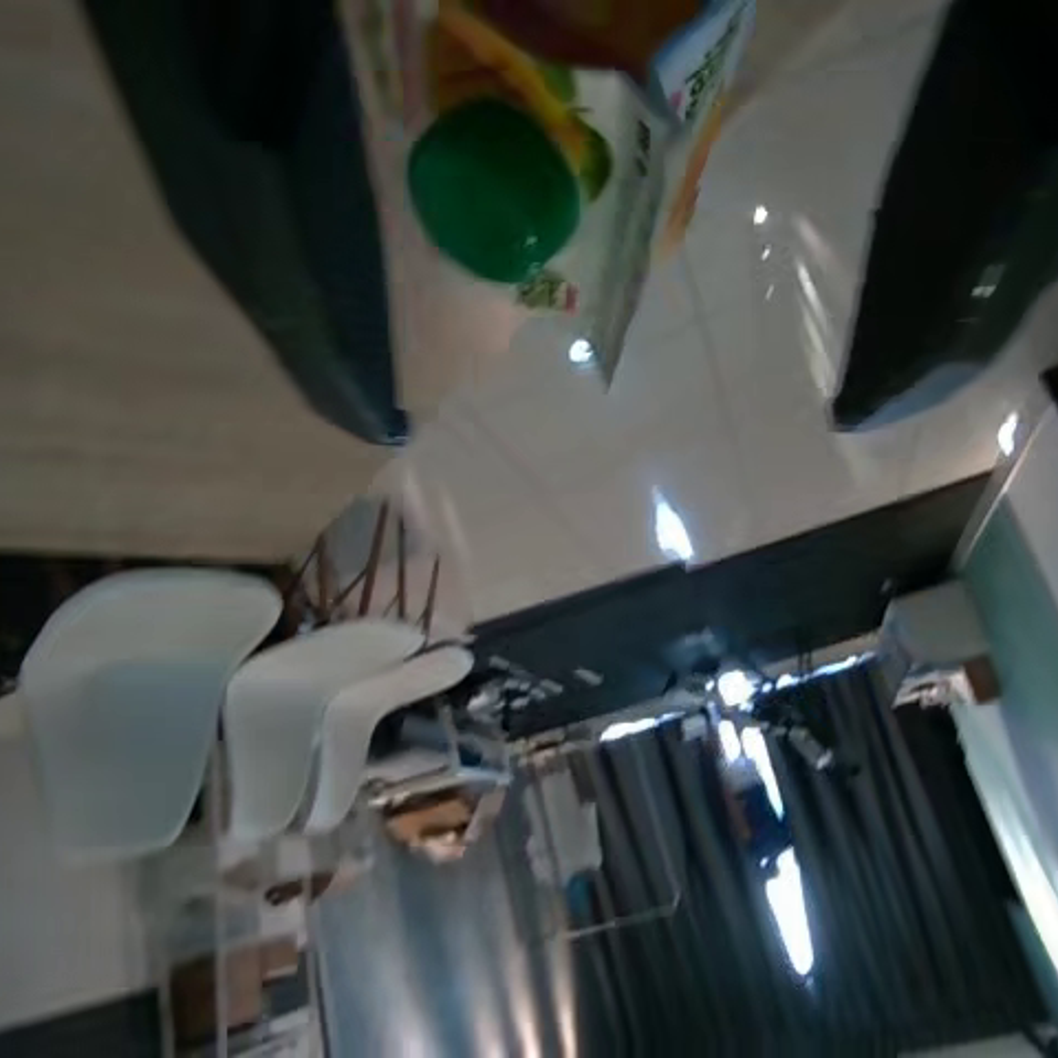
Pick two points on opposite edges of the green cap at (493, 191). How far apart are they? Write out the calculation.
Actual size ≈ 2.9 cm
Endpoints: (429, 127), (554, 252)
Size in the image = sqrt((554 - 429)^2 + (252 - 127)^2) = 177 px
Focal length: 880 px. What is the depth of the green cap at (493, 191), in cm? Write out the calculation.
Distance from the camera = focal length * actual size / size in the image = 880 * 2.9 / 177 = 14.4 cm
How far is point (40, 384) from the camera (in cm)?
49.5
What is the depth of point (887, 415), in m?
0.11
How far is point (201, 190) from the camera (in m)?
0.08
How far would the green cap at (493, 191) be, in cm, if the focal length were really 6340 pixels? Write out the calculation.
Distance from the camera = focal length * actual size / size in the image = 6340 * 2.9 / 177 = 103.9 cm
